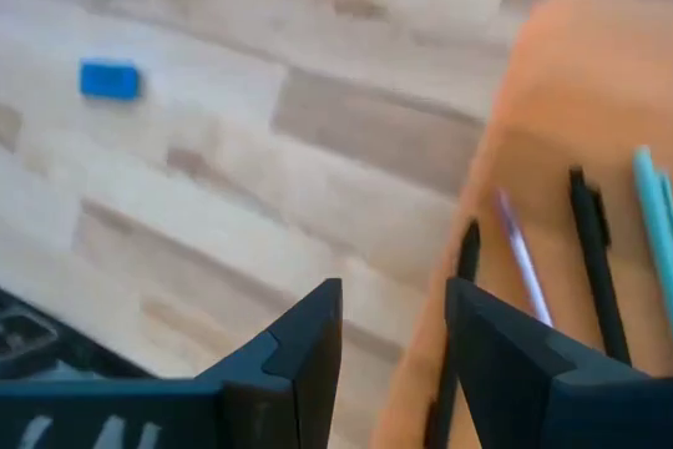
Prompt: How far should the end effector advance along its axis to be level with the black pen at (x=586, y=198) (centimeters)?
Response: 9.3 cm

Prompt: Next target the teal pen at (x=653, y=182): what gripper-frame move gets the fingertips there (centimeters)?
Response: right by 12.6 cm; up by 0.9 cm; forward by 8.7 cm

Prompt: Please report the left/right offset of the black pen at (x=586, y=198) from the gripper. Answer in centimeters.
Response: right by 9.9 cm

